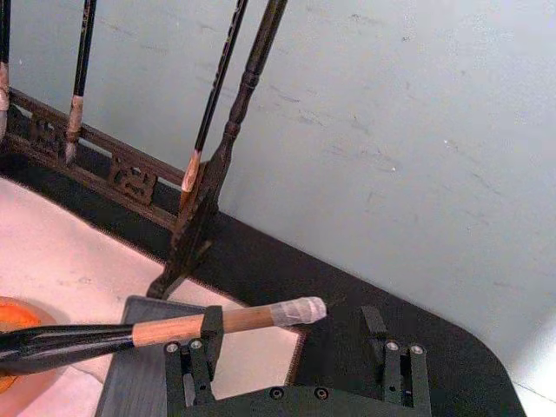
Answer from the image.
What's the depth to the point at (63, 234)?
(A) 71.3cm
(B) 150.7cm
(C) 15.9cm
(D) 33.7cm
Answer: (D) 33.7cm
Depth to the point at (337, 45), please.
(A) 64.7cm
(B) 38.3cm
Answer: (B) 38.3cm
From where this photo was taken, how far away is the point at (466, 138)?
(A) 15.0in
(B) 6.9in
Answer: (A) 15.0in
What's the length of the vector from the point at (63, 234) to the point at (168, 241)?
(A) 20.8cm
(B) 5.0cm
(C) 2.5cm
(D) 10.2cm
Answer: (D) 10.2cm
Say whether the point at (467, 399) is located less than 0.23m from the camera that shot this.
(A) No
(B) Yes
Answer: (A) No
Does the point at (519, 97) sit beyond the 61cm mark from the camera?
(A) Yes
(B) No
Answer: (B) No
